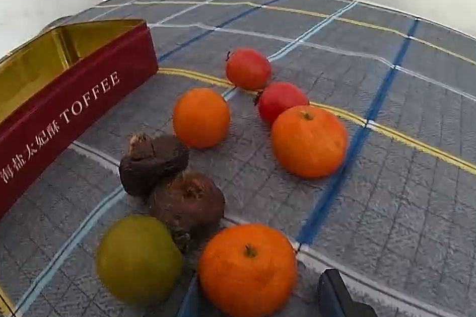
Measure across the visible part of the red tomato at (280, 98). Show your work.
Physical span ≈ 2.9 cm
Endpoints: (258, 111), (299, 88)
Span in pixels = √((299 − 258)² + (111 − 88)²) = 47 px
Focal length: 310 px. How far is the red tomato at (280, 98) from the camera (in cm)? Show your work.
Distance from the camera = focal length × physical span ÷ span in pixels = 310 × 2.9 ÷ 47 = 19.1 cm
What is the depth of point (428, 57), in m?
0.278
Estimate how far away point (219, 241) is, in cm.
11.6
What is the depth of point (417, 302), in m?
0.120
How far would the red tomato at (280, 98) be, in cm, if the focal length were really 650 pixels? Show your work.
Distance from the camera = focal length × physical span ÷ span in pixels = 650 × 2.9 ÷ 47 = 40.1 cm
